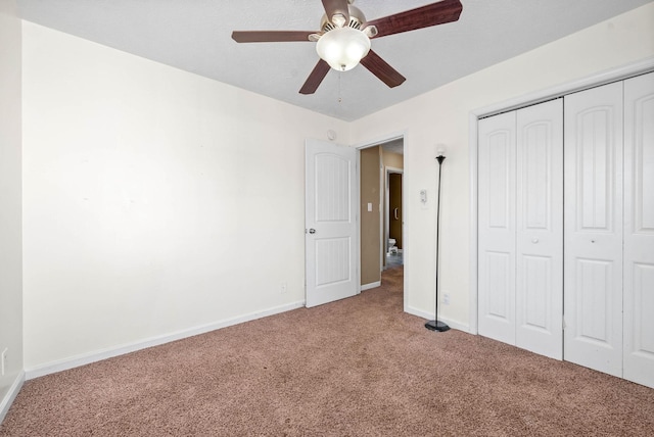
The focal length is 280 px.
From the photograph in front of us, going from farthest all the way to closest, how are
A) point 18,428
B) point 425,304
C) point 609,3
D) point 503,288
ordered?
point 425,304 → point 503,288 → point 609,3 → point 18,428

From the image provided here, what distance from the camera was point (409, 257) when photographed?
10.9 ft

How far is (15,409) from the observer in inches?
67.4

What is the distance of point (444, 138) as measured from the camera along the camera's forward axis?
9.82ft

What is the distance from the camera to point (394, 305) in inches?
141

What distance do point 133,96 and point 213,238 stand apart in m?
1.43

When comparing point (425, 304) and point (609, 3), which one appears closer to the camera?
point (609, 3)

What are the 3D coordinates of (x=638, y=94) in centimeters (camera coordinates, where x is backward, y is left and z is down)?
(-192, -210, -84)

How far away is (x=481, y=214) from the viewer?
274 cm

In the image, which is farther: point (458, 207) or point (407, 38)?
point (458, 207)

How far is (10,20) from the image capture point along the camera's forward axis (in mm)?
1841

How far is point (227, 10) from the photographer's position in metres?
1.91

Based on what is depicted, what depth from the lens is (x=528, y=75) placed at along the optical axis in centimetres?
239

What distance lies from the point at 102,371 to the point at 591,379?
3.52 metres

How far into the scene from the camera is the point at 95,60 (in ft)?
7.50

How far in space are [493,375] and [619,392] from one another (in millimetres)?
718

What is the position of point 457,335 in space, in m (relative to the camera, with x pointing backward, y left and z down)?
(-2.73, -1.25, 1.12)

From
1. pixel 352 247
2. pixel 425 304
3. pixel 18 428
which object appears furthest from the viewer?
pixel 352 247

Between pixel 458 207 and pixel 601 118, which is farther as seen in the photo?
pixel 458 207

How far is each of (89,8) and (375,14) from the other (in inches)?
75.8

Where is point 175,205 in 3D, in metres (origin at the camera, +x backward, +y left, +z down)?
(-2.68, 1.43, -0.12)

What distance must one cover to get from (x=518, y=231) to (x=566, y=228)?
333 millimetres

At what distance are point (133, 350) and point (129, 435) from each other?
112 cm
